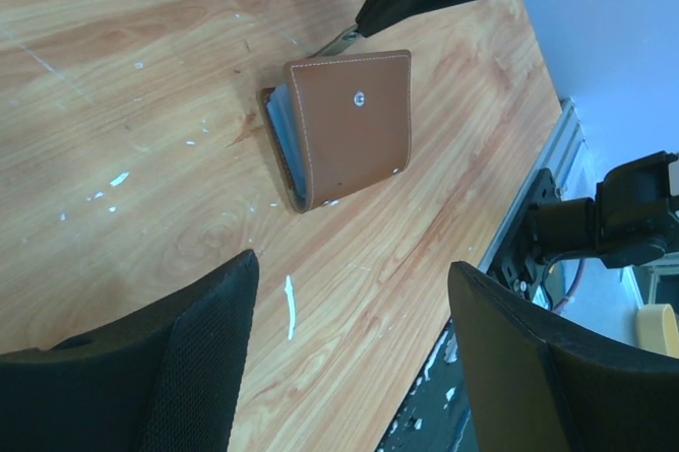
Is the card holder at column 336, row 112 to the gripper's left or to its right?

Left.

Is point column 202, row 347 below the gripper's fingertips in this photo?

Yes.

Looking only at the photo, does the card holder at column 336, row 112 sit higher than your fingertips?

Yes.

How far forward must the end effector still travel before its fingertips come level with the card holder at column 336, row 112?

0.121 meters.

